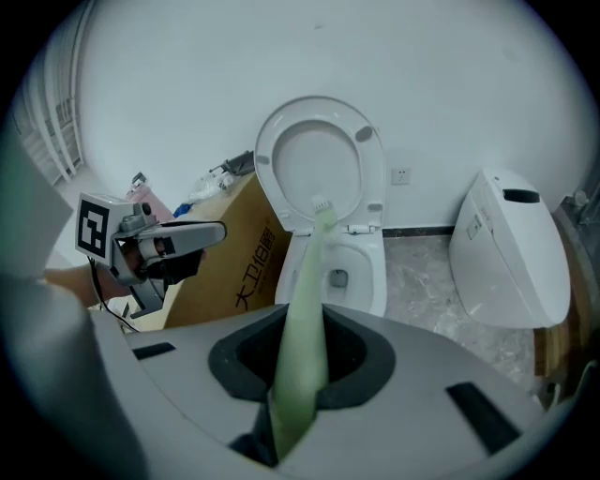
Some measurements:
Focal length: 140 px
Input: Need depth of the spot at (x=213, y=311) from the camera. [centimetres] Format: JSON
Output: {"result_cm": 35.4}
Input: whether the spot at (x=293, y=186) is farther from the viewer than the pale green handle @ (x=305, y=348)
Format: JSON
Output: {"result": true}
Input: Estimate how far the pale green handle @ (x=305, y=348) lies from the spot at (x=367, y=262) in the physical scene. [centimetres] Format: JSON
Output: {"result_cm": 47.9}
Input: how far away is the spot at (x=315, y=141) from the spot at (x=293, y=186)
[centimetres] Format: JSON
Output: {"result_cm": 15.1}
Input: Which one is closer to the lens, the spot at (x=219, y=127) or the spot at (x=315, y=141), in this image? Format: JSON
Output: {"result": "spot at (x=315, y=141)"}
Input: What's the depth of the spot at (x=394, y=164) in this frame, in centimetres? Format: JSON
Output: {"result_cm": 50.6}
